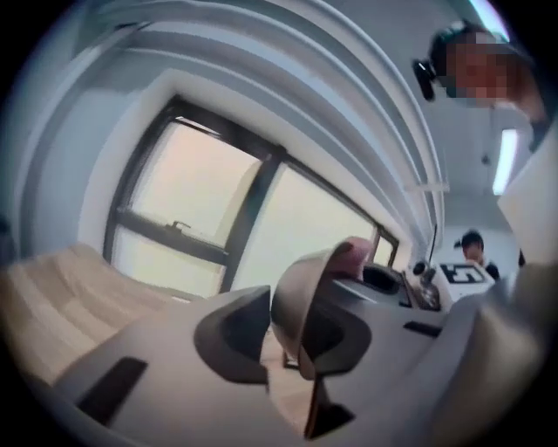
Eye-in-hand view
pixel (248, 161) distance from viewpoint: 34.9 inches.
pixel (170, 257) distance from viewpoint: 28.6 inches.
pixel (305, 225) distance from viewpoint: 44.0 inches.
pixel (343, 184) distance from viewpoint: 41.6 inches.
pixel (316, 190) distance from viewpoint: 44.9 inches.
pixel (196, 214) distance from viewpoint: 31.7 inches.
